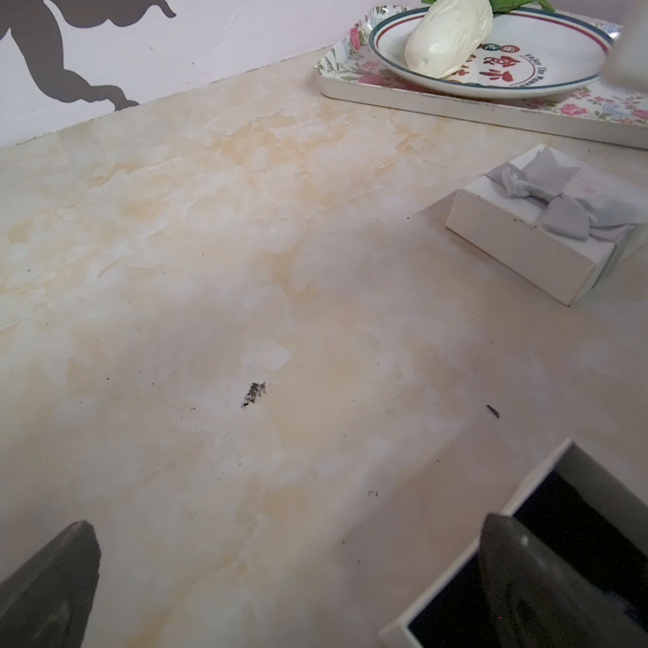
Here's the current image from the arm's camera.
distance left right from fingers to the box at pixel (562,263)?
Right by 13.3 cm.

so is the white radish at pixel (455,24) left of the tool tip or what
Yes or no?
No.

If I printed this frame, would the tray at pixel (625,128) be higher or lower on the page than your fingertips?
Higher.

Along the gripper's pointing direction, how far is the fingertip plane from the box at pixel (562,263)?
~11.9 cm.

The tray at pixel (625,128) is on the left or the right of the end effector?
Right.

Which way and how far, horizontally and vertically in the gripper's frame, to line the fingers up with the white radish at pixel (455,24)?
Right by 13.4 cm, then up by 13.9 cm.

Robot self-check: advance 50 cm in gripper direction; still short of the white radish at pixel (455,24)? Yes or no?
No.

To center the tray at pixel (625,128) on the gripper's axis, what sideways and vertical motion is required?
Right by 23.8 cm, then up by 7.3 cm.

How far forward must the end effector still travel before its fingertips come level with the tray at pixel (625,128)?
~24.1 cm.

